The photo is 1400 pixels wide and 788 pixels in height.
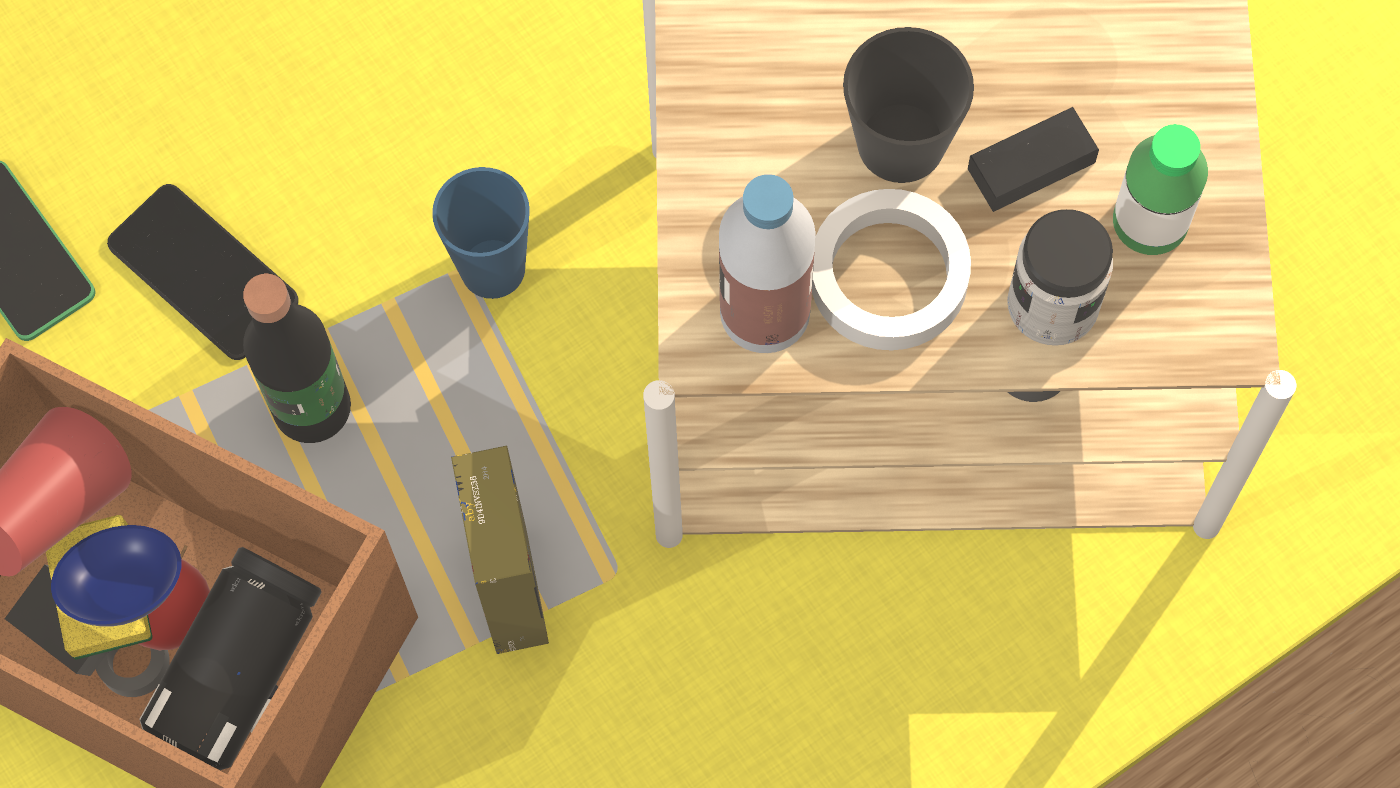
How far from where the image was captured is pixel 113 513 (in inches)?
85.30

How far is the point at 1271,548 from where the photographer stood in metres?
2.151

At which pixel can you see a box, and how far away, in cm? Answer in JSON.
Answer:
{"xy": [499, 549], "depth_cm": 195.9}

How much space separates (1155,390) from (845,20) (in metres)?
0.342

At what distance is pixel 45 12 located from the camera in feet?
7.589

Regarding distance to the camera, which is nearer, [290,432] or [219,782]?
[219,782]

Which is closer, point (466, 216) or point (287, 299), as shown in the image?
point (287, 299)

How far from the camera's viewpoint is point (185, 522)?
2164 mm

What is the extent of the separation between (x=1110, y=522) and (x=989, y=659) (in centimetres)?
14.0

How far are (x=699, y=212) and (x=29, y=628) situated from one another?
59.0 cm

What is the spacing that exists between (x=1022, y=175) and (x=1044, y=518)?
35.7cm

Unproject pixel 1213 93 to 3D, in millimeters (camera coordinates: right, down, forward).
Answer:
(345, -202, 1934)

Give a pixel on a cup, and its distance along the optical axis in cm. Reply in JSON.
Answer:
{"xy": [906, 101], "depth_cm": 192.6}

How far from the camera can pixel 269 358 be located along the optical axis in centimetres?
203.9

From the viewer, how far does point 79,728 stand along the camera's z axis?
199.4cm

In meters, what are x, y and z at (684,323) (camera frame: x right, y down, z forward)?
(-0.010, -0.046, 1.883)

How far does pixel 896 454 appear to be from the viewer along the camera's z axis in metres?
2.012

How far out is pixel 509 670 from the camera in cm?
212.6

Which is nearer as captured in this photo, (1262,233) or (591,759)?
(1262,233)
